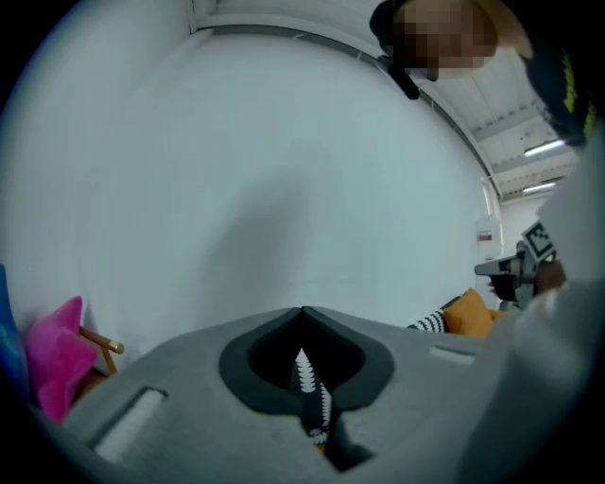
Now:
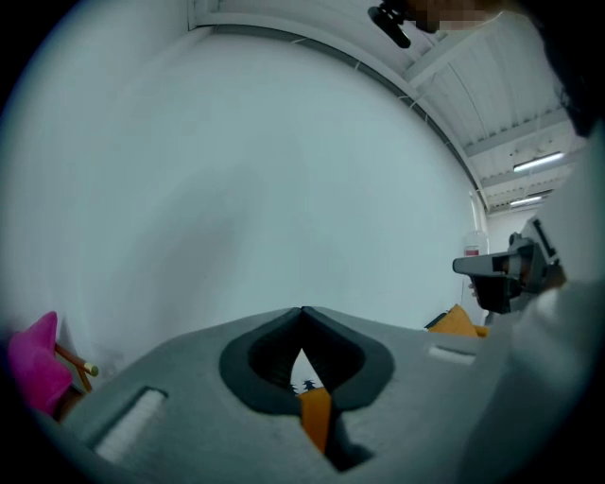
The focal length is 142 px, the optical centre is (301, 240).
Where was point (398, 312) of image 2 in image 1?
[412, 291]
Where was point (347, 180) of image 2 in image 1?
[358, 164]
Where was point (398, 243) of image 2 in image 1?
[409, 223]
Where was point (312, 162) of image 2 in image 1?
[325, 149]
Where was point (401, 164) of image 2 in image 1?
[409, 149]
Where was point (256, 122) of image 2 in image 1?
[271, 115]
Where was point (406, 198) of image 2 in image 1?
[416, 181]
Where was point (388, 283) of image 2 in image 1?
[402, 261]
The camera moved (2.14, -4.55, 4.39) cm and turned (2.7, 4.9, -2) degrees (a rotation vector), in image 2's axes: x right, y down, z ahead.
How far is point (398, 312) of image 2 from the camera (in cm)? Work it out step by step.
Match in image 1: (412, 291)
Lens distortion: too large to triangulate
Estimated depth ≈ 54.5 cm
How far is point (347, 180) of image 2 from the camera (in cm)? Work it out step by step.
Match in image 1: (358, 164)
Lens distortion: too large to triangulate
Estimated depth ≈ 50.4 cm
